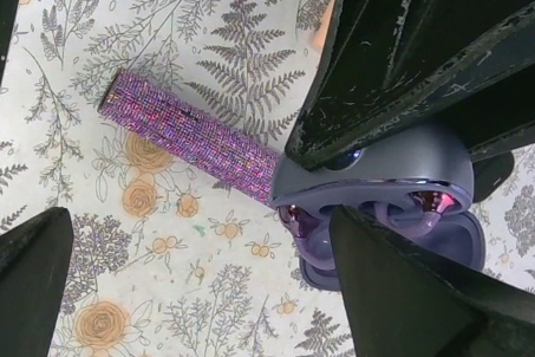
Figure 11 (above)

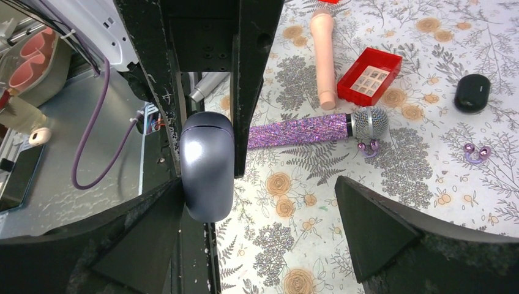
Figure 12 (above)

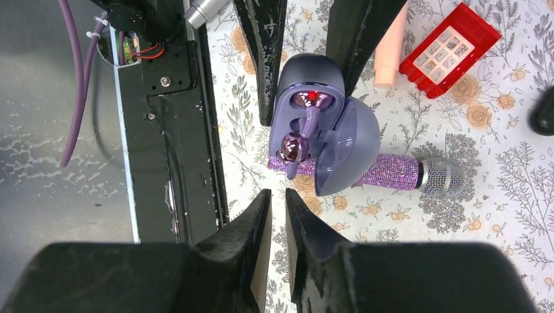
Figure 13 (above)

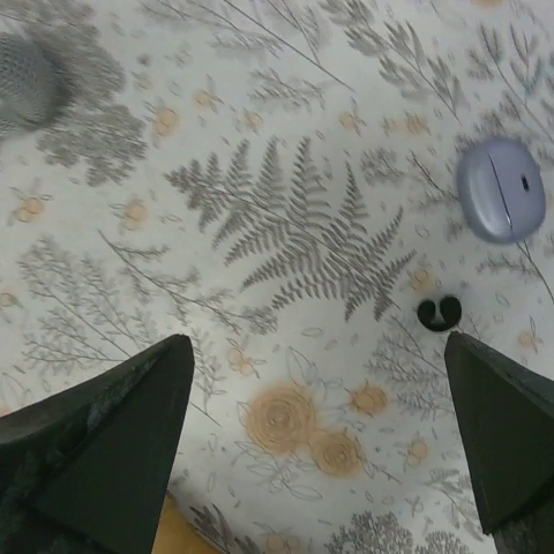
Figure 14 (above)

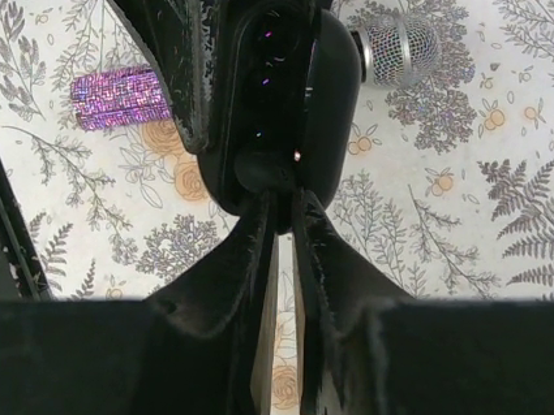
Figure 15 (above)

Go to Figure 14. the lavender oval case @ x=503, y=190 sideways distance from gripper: 10.5 cm right.
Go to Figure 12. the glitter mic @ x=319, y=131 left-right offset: 8.8 cm right.
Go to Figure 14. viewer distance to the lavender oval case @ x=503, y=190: 28.6 cm.
